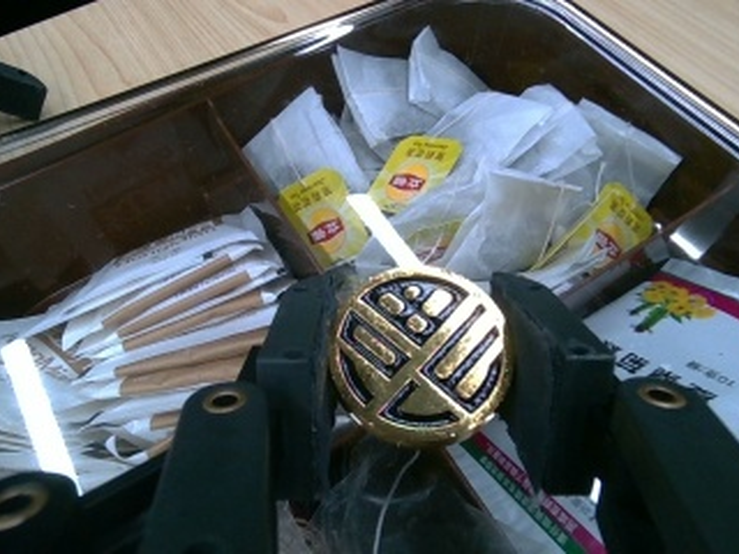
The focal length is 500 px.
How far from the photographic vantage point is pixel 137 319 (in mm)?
154

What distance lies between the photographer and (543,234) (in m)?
0.158

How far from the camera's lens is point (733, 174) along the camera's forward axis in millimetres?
154

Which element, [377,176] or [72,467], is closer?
[72,467]

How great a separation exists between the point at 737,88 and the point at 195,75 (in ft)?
0.838

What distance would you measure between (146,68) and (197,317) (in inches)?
7.48

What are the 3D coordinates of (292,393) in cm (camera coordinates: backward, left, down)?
(-6.8, 1.0, 1.6)

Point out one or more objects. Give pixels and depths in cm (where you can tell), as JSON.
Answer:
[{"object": "tray", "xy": [691, 114], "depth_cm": 15.9}, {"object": "round gold-and-black metal medallion", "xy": [419, 354]}]

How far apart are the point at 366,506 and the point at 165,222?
0.460 ft

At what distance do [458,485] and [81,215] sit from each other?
0.155 metres

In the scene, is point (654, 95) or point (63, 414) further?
point (654, 95)

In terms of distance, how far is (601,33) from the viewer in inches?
6.96

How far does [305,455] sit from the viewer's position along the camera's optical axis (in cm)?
6.9

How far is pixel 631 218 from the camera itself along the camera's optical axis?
0.173 metres

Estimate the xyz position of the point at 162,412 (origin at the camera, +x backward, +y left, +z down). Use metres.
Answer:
(-0.127, 0.052, 0.034)

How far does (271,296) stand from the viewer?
15.5 cm

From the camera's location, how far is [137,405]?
130mm

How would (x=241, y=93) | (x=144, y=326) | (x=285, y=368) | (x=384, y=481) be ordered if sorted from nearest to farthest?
1. (x=285, y=368)
2. (x=384, y=481)
3. (x=144, y=326)
4. (x=241, y=93)
